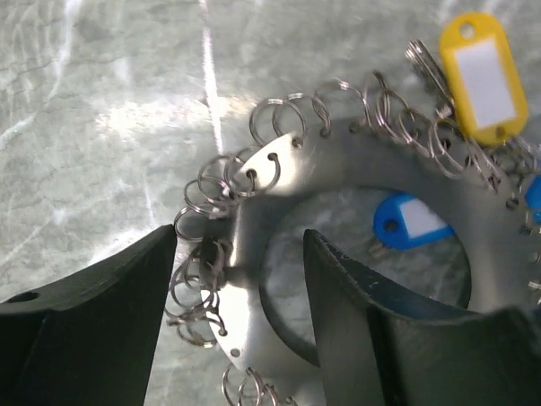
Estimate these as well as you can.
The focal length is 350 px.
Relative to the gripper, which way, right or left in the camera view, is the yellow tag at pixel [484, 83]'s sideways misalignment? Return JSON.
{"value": "right"}
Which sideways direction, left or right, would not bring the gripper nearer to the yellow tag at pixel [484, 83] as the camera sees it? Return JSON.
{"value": "left"}
